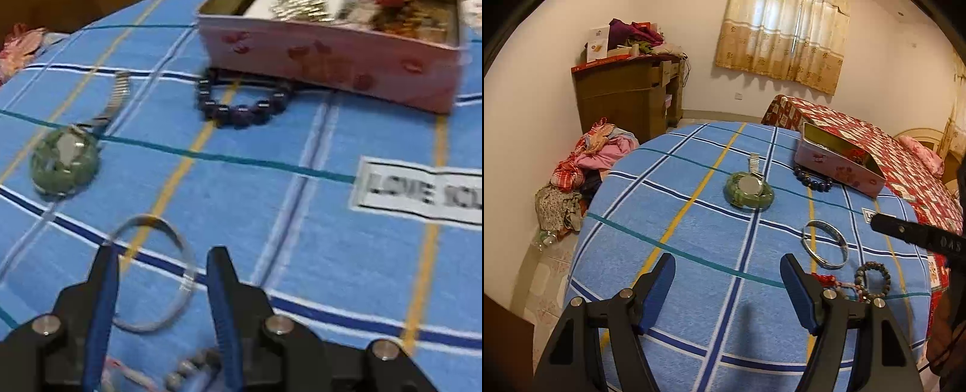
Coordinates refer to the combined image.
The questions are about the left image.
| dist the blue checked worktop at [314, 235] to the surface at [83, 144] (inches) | 6.8 |
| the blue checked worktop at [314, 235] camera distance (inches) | 7.3 |
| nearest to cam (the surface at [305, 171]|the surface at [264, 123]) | surface at [305, 171] |
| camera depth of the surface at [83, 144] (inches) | 9.5 |
